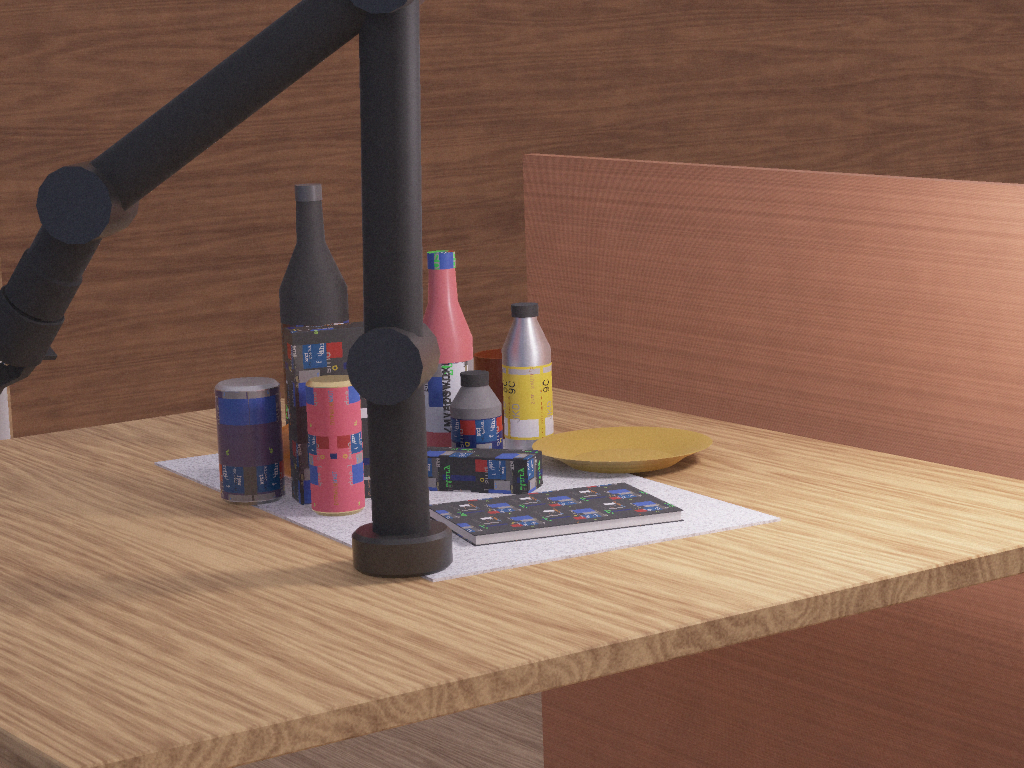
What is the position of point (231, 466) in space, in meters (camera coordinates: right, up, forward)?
(-0.283, -0.083, 2.379)

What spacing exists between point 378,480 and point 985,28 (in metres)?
4.668

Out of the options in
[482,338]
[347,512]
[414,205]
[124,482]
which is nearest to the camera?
[414,205]

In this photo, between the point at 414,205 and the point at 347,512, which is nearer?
the point at 414,205

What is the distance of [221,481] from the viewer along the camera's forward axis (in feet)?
7.862

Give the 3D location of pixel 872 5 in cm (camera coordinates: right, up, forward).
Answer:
(94.2, 98.9, 615.4)

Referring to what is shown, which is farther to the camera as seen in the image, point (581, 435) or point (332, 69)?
point (332, 69)

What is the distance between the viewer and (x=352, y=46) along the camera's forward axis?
5271 millimetres

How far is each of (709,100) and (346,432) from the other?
3709 mm

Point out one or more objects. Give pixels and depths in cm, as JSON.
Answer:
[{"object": "can", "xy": [250, 440], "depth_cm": 237.0}]

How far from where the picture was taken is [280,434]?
7.857 feet

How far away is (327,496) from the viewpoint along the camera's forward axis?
231.4 cm

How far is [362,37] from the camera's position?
201.5 cm

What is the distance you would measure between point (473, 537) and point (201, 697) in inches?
19.11

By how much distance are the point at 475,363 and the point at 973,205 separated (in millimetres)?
587

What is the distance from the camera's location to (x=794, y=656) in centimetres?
287.7

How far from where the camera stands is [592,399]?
2935 mm

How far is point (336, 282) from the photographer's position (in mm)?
2592
